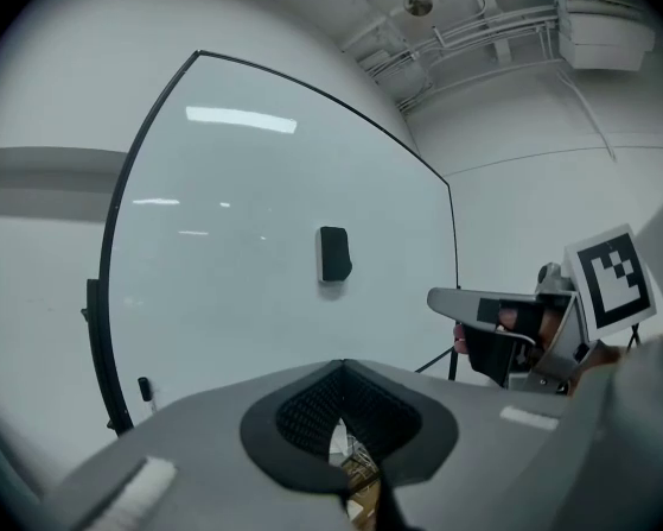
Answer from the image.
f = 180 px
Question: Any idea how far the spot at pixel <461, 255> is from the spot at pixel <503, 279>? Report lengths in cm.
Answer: 39.9 centimeters or so.

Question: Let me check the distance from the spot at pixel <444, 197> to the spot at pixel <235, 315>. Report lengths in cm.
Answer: About 101.6 centimeters, straight-line.

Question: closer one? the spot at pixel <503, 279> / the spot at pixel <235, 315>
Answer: The spot at pixel <235, 315> is nearer the lens.

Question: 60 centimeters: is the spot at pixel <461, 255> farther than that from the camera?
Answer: yes

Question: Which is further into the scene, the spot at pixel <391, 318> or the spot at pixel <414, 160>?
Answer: The spot at pixel <414, 160> is further.

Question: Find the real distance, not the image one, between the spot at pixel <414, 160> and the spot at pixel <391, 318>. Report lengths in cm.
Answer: About 66.3 centimeters.

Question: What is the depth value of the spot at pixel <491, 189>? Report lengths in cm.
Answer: 114.9 centimeters from the camera.

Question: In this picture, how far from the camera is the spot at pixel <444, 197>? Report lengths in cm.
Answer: The spot at pixel <444, 197> sits about 80.6 centimeters away.

